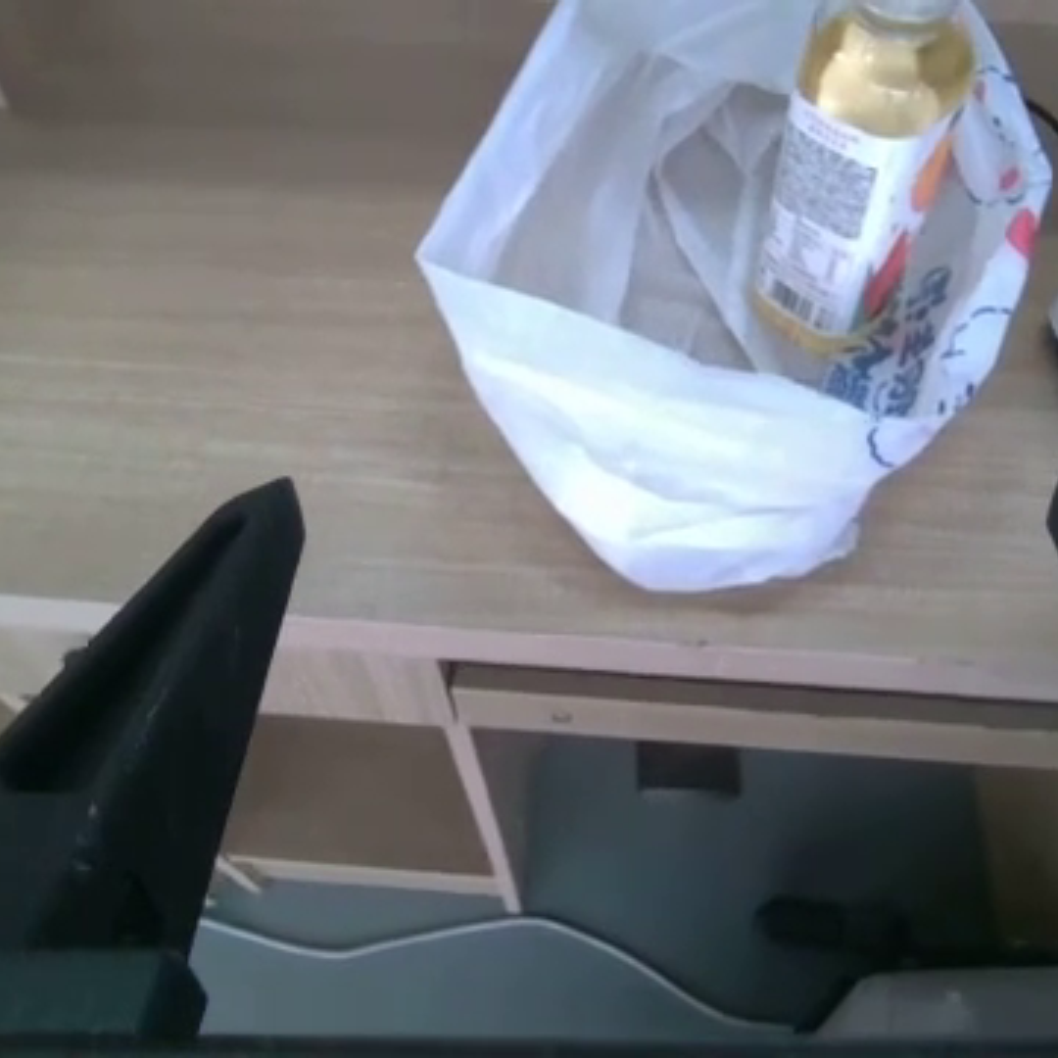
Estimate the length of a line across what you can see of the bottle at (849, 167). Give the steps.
Physical size ≈ 6.7 cm
Endpoints: (783, 149), (936, 191)
Size in the image = √((936 - 783)² + (191 - 149)²) = 159 px
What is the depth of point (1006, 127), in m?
0.431
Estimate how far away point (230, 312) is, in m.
0.487
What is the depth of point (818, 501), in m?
0.377
